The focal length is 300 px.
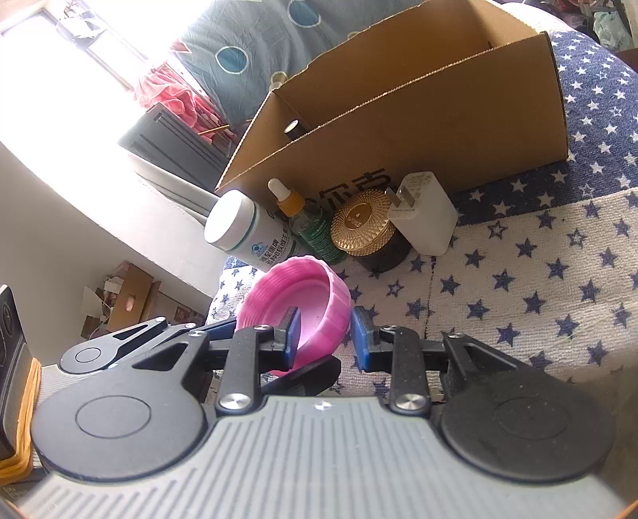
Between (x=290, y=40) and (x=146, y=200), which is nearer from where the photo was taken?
(x=146, y=200)

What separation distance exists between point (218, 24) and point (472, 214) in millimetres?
1976

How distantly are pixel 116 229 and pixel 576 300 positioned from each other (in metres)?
1.187

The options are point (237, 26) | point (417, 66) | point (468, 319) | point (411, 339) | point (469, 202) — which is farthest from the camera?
point (237, 26)

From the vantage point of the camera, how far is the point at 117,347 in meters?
0.137

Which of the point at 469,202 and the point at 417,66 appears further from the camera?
the point at 417,66

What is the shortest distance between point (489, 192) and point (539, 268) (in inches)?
3.37

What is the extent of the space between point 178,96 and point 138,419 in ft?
7.496

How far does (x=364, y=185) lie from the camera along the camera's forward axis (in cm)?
25.2

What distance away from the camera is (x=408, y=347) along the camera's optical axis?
0.277 ft

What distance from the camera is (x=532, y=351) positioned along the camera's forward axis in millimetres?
137

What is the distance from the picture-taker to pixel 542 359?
0.430ft

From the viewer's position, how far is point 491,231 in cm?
19.7

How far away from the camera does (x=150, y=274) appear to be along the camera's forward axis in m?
1.063

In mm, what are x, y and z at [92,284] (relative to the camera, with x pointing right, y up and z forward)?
(-1101, -189, 1106)

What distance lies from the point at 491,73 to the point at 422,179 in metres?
0.093

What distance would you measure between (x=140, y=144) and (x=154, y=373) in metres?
1.434

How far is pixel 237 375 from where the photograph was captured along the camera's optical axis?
0.223ft

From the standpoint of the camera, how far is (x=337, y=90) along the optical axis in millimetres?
390

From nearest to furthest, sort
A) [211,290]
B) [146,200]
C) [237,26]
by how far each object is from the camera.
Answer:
1. [146,200]
2. [211,290]
3. [237,26]

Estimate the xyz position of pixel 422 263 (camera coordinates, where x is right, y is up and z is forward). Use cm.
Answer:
(7.9, -1.4, 22.6)

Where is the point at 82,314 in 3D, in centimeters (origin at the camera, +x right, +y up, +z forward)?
(-116.0, -33.8, 106.8)

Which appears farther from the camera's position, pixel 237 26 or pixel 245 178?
pixel 237 26
